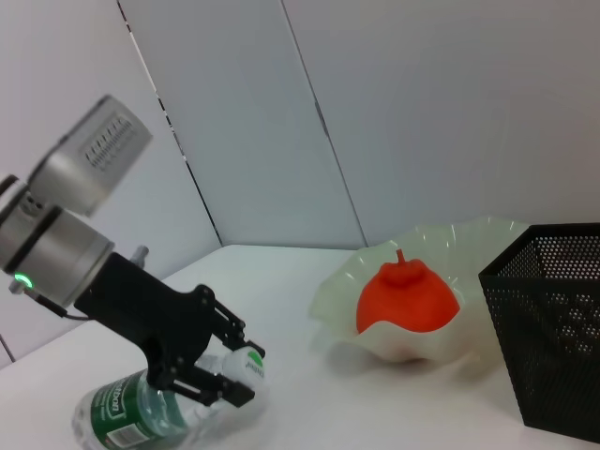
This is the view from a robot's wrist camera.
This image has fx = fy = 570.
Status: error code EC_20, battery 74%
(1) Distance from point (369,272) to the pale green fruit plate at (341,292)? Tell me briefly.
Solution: About 4.4 cm, straight-line.
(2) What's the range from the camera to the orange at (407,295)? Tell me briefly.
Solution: It's about 47.8 cm away.
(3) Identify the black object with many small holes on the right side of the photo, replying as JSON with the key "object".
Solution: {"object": "mesh basket"}
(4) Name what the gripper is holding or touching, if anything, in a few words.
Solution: a clear plastic bottle
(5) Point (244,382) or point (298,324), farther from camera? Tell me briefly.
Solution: Point (298,324) is the more distant one.
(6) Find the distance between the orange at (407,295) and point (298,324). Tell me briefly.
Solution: My estimate is 18.7 cm.
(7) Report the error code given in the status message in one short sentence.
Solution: The error code is EC_20.
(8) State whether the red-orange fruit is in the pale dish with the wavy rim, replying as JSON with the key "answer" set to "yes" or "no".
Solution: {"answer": "yes"}
